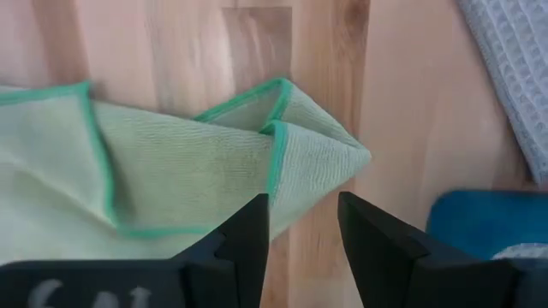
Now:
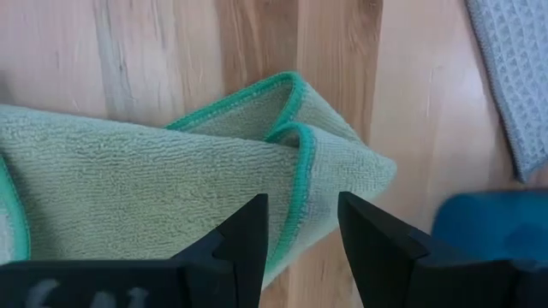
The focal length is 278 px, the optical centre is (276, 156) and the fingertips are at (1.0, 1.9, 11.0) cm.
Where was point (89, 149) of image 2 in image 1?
[144, 133]
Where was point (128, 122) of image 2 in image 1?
[168, 114]
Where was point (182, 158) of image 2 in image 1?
[199, 142]
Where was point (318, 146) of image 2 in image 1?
[290, 140]
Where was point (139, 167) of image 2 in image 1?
[173, 147]
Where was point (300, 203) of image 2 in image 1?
[275, 182]
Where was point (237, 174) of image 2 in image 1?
[236, 155]
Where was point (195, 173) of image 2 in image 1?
[207, 152]
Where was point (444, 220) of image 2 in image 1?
[438, 213]
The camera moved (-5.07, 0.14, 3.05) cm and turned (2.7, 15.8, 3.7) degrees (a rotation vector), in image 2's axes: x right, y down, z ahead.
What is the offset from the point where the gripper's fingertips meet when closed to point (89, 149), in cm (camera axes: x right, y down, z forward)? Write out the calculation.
Same point in image 1: (144, 133)
Lens distortion: small
Without the rotation = (144, 133) rotated by (-2.7, -15.8, -3.7) degrees = (32, 156)
Shift in x = 32 − 89 = -57 px
Pixels from centre = 32 − 276 = -244 px
Depth = (focal length × move right − pixels from centre × move ahead) / shift = (278 × (-5.07) − (-244) × 3.05) / (-57) = (-1409.46 − (-744.2)) / (-57) = -665.26 / (-57) = 11.7 cm
Right of the camera = (x − centre x) × depth / focal length = (89 − 276) × 11.7 / 278 = -7.9 cm
Down from the camera = (y − centre y) × depth / focal length = (149 − 156) × 11.7 / 278 = -0.3 cm
Offset = (right, down, depth) − fingertips = (-7.9, -0.3, 11.7) − (1.0, 1.9, 11.0) = (-8.9, -2.2, 0.7) cm
Between the fingers? no
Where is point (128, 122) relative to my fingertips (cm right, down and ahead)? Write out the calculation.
Same point in image 1: (168, 114)
Lens distortion: small
Without the rotation = (168, 114) rotated by (-2.7, -15.8, -3.7) degrees = (65, 132)
Shift in x = 65 − 128 = -63 px
Pixels from centre = 65 − 276 = -211 px
Depth = (focal length × move right − pixels from centre × move ahead) / shift = (278 × (-5.07) − (-211) × 3.05) / (-63) = (-1409.46 − (-643.55)) / (-63) = -765.91 / (-63) = 12.2 cm
Right of the camera = (x − centre x) × depth / focal length = (128 − 276) × 12.2 / 278 = -6.5 cm
Down from the camera = (y − centre y) × depth / focal length = (122 − 156) × 12.2 / 278 = -1.5 cm
Offset = (right, down, depth) − fingertips = (-6.5, -1.5, 12.2) − (1.0, 1.9, 11.0) = (-7.5, -3.4, 1.2) cm
Between the fingers? no
